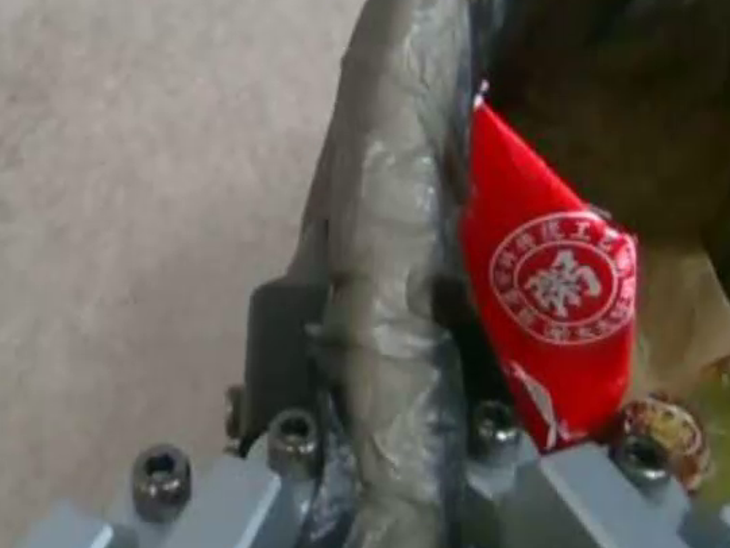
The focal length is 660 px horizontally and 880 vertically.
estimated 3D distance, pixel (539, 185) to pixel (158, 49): 0.264 metres
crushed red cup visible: yes
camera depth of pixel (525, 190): 0.193 metres
